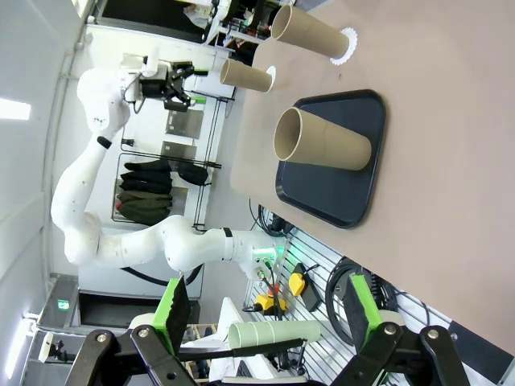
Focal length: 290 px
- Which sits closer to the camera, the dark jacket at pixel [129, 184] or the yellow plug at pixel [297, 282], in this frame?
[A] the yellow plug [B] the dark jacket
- A
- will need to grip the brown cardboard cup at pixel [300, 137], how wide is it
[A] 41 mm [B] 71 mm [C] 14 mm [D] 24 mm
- B
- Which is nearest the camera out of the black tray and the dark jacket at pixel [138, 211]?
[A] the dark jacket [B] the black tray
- B
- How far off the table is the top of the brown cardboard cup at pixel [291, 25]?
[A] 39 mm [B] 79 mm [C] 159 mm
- C
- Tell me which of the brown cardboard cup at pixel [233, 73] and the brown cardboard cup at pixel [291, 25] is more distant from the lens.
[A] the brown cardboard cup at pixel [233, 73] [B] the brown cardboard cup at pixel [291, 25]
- A
